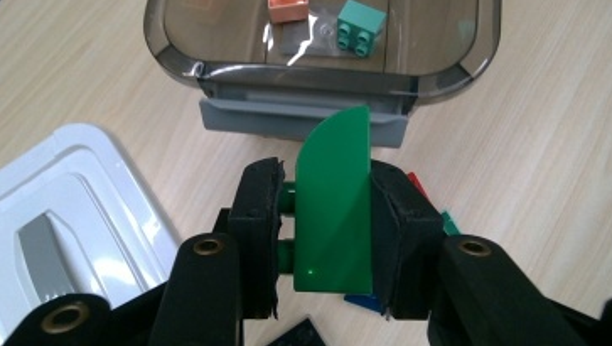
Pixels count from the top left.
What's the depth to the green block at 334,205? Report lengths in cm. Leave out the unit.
9.4
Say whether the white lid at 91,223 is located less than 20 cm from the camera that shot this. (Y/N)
N
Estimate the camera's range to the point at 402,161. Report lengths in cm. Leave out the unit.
28.3
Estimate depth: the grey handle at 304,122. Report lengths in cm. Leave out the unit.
16.2
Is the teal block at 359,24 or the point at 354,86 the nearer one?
point at 354,86
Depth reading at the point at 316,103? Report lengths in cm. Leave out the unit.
16.2
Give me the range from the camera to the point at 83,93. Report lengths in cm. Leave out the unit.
31.2
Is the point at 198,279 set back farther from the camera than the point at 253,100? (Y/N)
N
